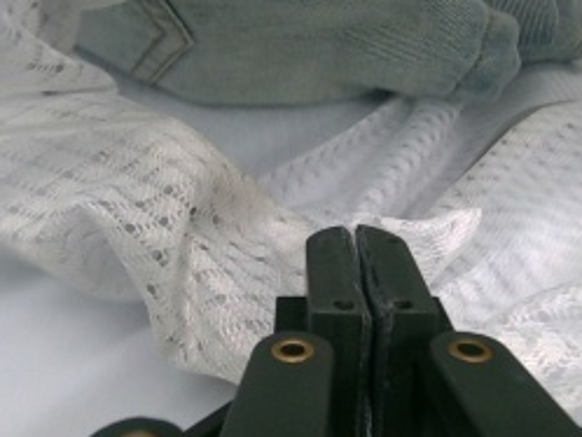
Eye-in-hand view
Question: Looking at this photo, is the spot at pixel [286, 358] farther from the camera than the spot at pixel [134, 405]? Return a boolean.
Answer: False

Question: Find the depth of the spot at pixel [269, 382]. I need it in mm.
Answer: 62 mm.

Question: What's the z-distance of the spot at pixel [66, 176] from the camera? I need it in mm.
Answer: 103 mm.

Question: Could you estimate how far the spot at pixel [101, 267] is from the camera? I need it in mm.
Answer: 106 mm.

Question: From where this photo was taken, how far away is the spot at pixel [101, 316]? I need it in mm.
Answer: 112 mm.

